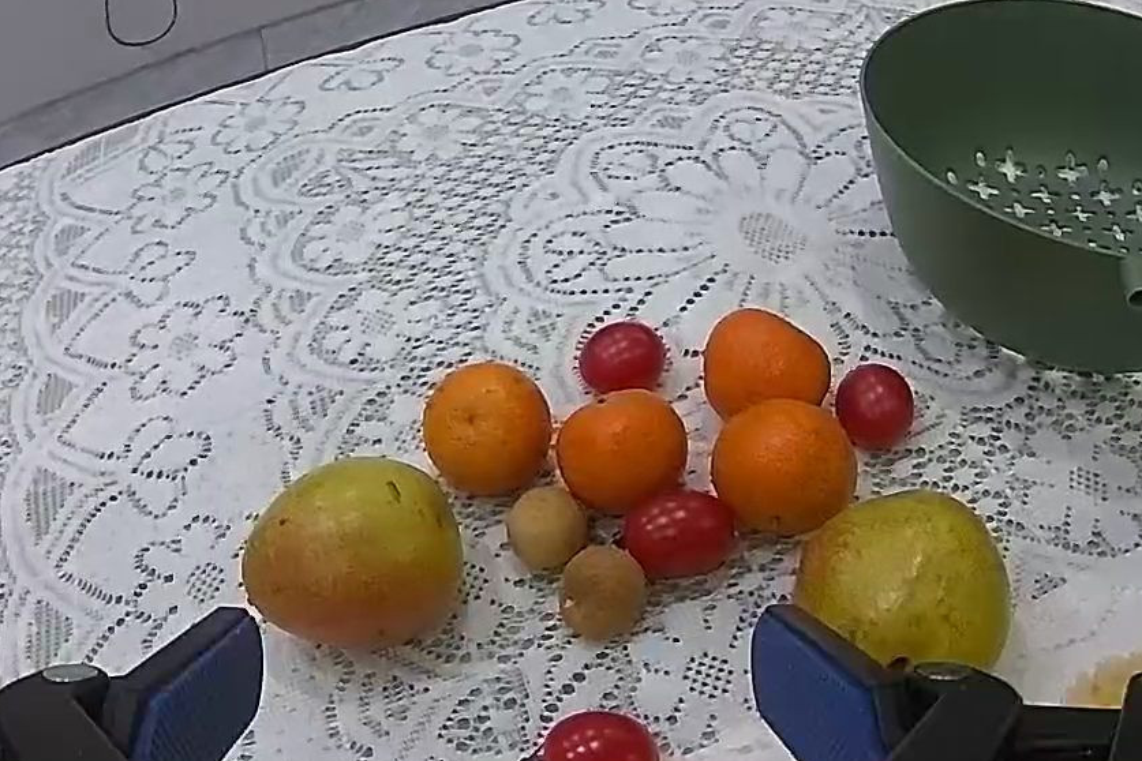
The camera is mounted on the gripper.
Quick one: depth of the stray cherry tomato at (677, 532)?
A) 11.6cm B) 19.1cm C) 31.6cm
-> C) 31.6cm
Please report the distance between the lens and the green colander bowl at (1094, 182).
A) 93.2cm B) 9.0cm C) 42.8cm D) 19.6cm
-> C) 42.8cm
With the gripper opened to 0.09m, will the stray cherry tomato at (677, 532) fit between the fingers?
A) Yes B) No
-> A) Yes
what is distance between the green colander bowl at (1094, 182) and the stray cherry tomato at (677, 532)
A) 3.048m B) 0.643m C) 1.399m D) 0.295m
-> D) 0.295m
